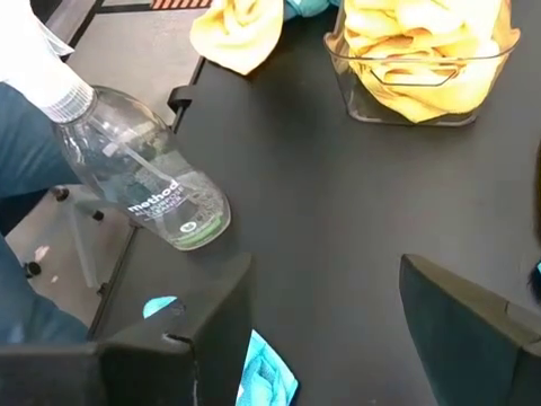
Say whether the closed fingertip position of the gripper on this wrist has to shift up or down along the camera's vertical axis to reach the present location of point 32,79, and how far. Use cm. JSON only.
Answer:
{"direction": "up", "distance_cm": 8.9}

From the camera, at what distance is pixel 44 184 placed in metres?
0.904

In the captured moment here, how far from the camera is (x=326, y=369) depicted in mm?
317

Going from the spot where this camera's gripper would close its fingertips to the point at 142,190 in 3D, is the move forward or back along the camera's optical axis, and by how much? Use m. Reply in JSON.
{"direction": "forward", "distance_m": 0.187}

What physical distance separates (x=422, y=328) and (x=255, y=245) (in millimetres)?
306

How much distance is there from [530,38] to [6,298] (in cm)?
103.4

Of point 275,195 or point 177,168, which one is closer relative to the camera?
point 177,168

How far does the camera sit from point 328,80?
460 mm

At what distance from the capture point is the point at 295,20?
526mm

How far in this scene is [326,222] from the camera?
1.236 feet

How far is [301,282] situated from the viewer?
1.172 ft

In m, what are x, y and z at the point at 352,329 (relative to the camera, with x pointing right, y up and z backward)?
(0.074, -0.115, -0.324)

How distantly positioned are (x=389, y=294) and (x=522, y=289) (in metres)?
0.113

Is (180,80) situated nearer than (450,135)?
No

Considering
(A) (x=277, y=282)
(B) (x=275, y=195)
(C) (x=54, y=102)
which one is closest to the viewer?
(C) (x=54, y=102)

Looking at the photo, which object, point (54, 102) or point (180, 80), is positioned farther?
point (180, 80)

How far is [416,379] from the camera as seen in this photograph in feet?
0.960

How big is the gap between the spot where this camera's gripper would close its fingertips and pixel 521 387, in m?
0.058

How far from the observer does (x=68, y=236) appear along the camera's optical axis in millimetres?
1563

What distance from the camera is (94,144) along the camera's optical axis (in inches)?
10.28

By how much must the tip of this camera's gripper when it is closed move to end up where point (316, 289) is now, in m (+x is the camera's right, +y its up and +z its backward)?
(0.026, -0.064, -0.242)

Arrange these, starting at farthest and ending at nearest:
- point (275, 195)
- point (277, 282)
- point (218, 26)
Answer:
point (218, 26) → point (275, 195) → point (277, 282)

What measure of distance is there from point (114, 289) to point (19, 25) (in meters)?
0.285

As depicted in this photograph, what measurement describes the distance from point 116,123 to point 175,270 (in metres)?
0.189

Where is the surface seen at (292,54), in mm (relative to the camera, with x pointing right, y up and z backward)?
(31, 202, -498)

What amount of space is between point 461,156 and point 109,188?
332mm

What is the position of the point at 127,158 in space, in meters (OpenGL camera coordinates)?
(-0.103, 0.032, -0.274)
